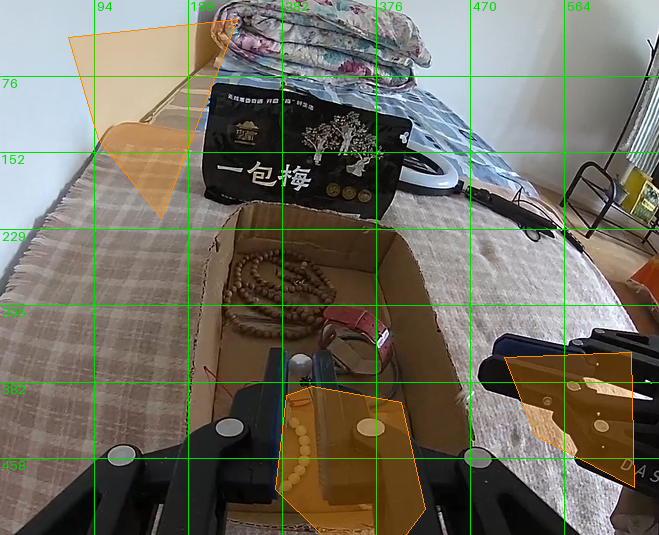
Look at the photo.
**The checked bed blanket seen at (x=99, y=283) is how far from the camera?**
27.3 centimeters.

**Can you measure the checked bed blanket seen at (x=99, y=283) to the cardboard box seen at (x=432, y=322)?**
29.9 centimeters.

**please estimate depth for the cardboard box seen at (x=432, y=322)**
27.2 centimeters.

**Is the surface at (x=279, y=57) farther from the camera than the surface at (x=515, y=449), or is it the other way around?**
The surface at (x=279, y=57).

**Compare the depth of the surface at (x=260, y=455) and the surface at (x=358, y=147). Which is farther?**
The surface at (x=358, y=147).

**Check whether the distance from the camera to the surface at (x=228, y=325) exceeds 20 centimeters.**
Yes.

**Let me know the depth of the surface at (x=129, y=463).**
5.9 centimeters.

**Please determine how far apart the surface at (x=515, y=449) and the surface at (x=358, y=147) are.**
36.9 centimeters.

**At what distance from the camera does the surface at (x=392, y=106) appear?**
106.5 centimeters.

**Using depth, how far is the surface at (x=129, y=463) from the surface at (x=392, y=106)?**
119.1 centimeters.

